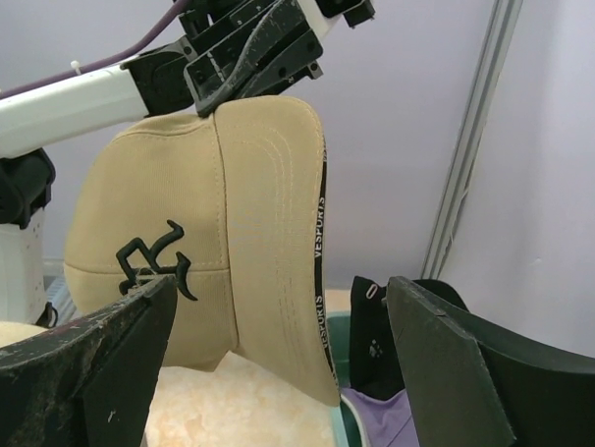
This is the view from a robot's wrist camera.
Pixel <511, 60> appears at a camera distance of 62.7 centimeters.
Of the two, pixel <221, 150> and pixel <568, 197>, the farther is pixel <568, 197>.
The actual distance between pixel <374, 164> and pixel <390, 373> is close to 40.5 centimeters.
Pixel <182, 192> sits 20.8 centimeters from the camera.
